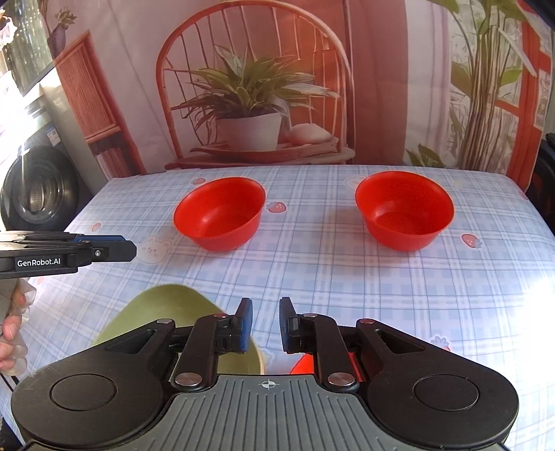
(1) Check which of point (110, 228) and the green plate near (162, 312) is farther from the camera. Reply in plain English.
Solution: Out of point (110, 228) and the green plate near (162, 312), the one further from the camera is point (110, 228).
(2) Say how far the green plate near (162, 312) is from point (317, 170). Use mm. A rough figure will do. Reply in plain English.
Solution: Going straight from the green plate near (162, 312) to point (317, 170) covers 330mm.
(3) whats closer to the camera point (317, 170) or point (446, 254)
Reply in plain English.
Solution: Of point (317, 170) and point (446, 254), the camera is closer to point (446, 254).
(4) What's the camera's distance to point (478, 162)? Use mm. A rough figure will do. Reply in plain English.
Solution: From the look of it, point (478, 162) is 423mm from the camera.
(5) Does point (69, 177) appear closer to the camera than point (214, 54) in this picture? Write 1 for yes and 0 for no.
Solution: 0
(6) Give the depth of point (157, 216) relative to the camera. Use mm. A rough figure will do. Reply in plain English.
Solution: The camera is separated from point (157, 216) by 408mm.
